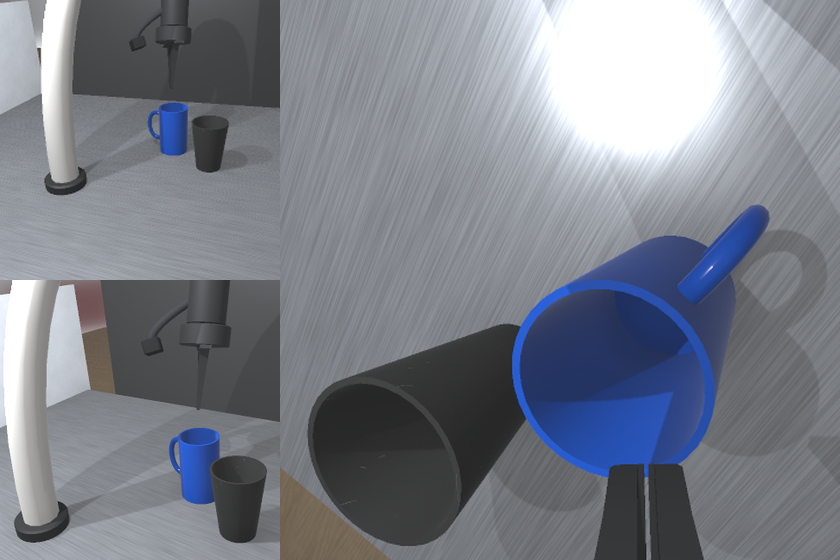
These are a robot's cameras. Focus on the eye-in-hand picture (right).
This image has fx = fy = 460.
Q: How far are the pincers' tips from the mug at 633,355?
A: 14.0 cm, roughly.
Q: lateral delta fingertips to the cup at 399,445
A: It's 12.5 cm left.
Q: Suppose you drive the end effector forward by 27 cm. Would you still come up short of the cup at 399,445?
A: No.
